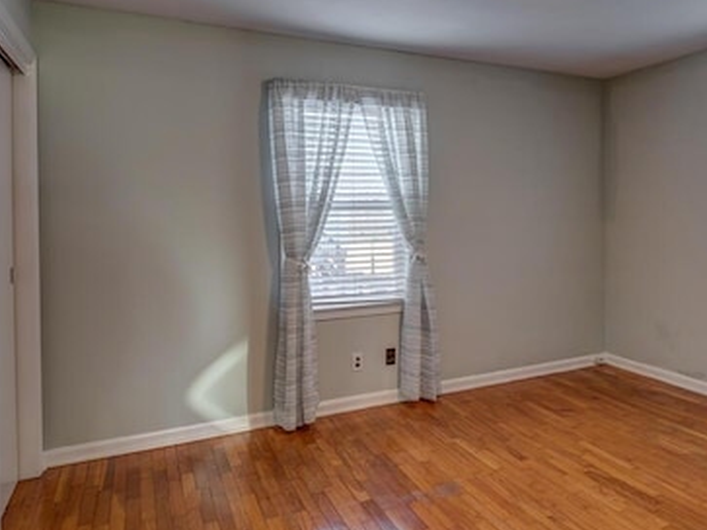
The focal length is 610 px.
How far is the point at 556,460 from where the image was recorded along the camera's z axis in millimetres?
3186

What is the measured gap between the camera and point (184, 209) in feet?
12.2

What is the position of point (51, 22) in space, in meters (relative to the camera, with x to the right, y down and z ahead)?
(-1.55, -1.28, 3.41)

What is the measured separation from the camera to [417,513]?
2793mm

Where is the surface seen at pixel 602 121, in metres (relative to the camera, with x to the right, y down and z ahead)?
(2.08, -1.19, 4.72)

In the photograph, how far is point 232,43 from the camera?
12.3 feet

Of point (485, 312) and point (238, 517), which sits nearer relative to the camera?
point (238, 517)

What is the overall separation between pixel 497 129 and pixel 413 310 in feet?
4.94

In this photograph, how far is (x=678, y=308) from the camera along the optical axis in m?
4.16

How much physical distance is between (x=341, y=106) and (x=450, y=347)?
6.18 ft

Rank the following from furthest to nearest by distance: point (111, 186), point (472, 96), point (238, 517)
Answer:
point (472, 96) → point (111, 186) → point (238, 517)

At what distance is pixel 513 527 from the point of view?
8.52 ft

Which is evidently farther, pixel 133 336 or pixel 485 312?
pixel 485 312

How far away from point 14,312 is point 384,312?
2.06 m

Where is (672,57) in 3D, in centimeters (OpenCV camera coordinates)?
(229, -149, 395)

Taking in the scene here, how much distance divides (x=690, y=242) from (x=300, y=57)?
297cm

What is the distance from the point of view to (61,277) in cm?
353

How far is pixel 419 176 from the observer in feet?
13.4

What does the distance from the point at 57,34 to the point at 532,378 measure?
3804 millimetres

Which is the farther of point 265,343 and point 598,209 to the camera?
point 598,209

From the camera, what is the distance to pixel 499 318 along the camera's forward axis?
4579mm

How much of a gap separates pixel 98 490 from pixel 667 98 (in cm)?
426

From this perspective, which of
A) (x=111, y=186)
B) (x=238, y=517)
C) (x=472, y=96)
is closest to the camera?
(x=238, y=517)
